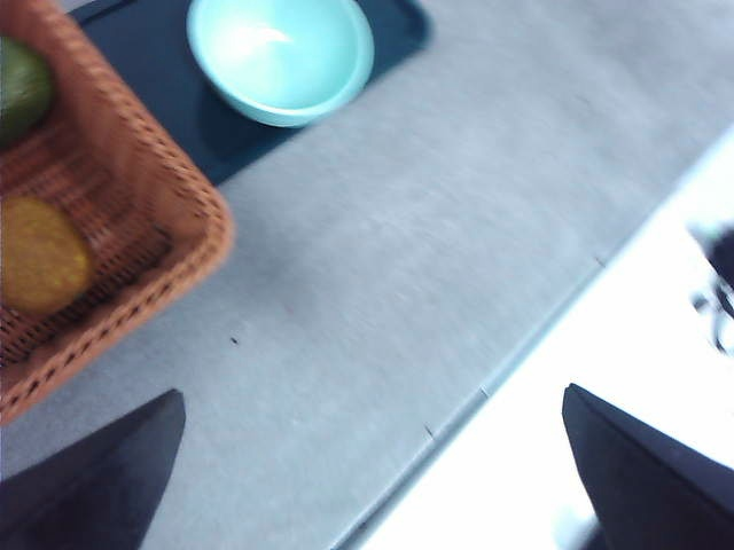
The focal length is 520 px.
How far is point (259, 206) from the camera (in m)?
0.393
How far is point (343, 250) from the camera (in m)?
0.402
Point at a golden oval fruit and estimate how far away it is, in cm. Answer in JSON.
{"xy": [41, 254], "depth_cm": 29.4}
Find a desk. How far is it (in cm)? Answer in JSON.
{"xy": [459, 228], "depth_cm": 43.4}
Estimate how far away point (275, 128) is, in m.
0.411
